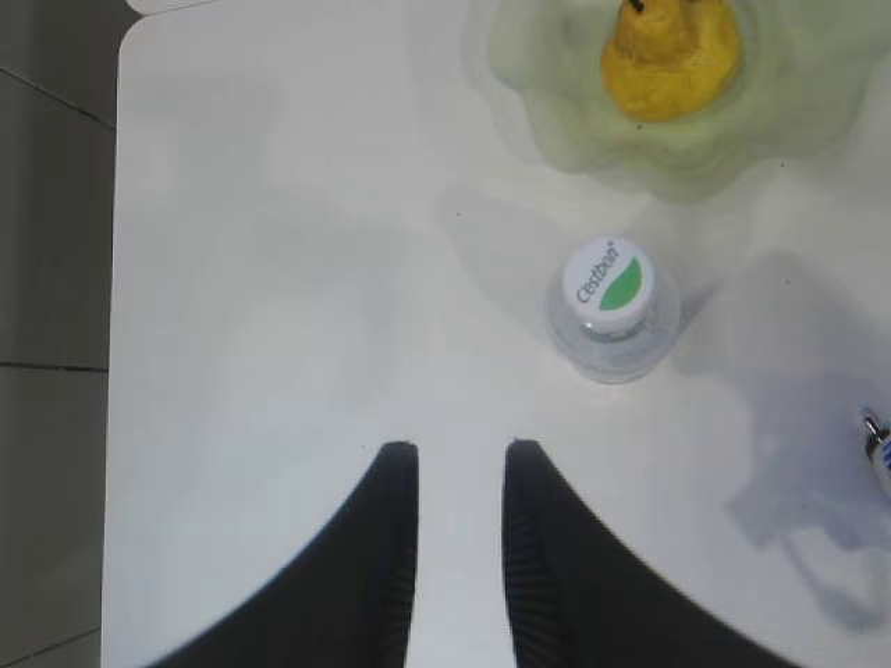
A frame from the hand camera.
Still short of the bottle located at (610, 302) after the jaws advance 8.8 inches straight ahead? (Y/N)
N.
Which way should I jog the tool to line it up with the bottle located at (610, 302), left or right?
The answer is right.
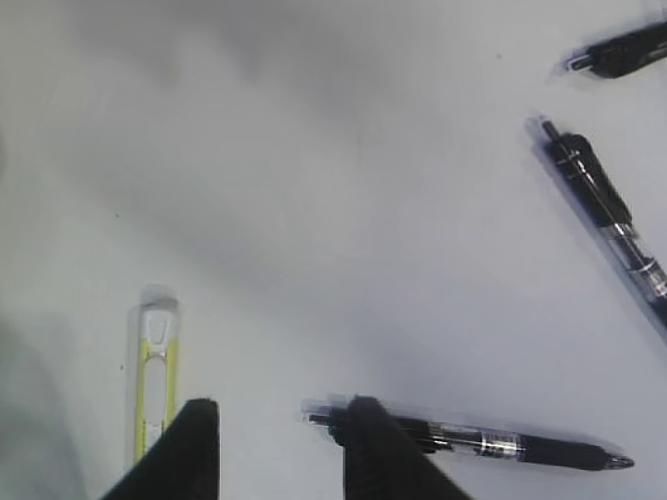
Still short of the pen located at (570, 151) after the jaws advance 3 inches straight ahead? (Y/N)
Y.
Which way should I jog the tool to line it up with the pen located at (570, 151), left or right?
The answer is right.
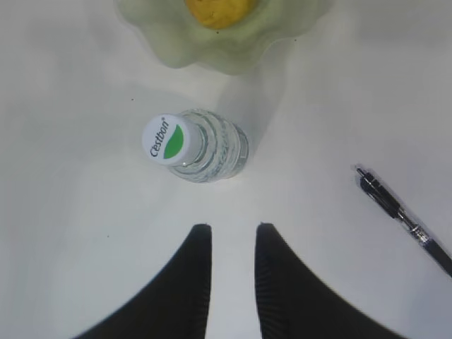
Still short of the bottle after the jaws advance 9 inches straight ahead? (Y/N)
N.
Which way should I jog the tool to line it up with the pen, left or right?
The answer is right.
